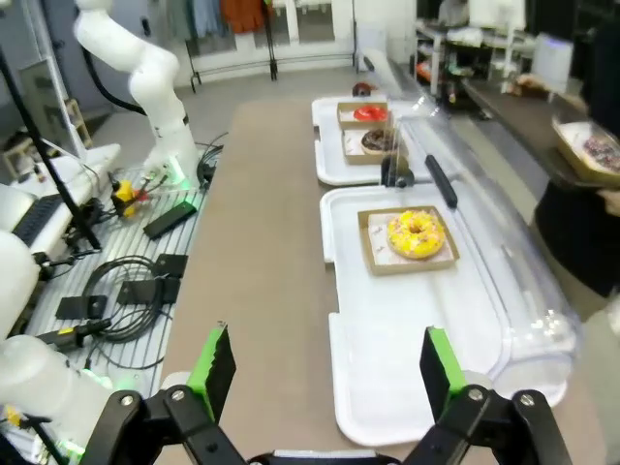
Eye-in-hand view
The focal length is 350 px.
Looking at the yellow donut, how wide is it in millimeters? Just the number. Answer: 94
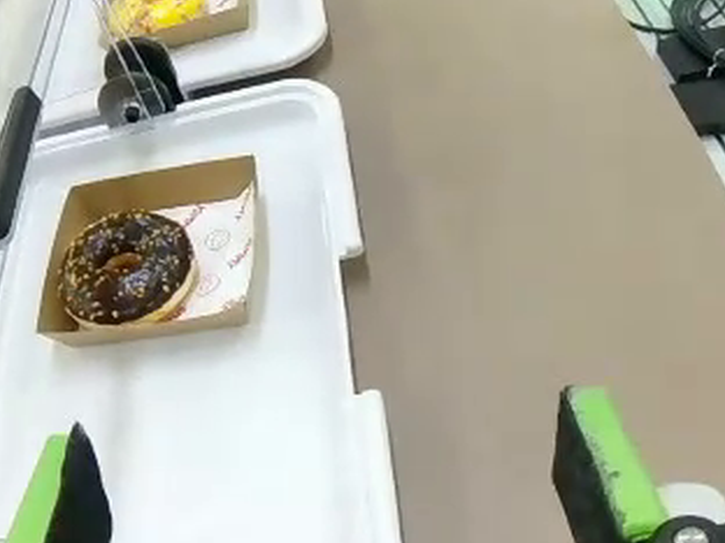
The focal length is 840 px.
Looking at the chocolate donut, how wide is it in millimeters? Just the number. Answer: 89
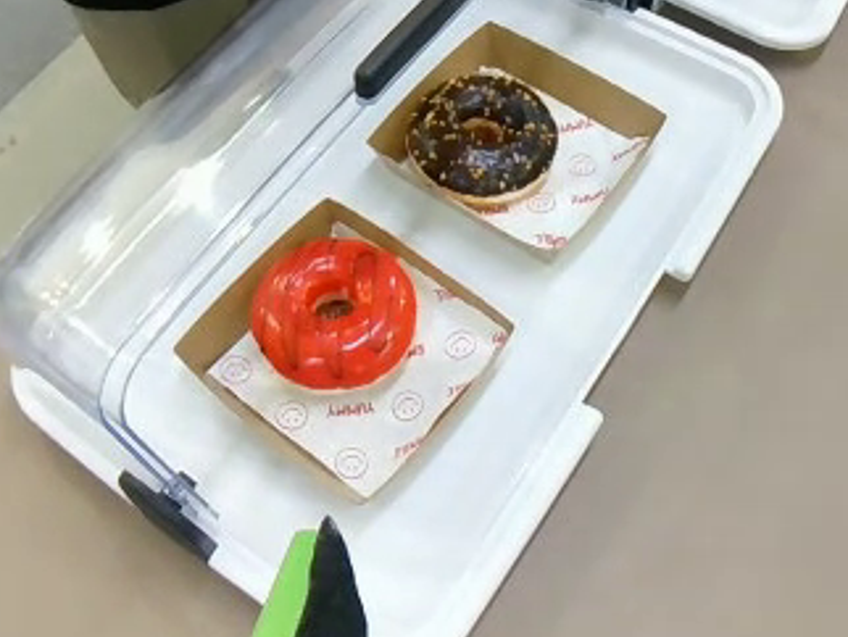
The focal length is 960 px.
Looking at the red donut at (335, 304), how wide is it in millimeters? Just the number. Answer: 90
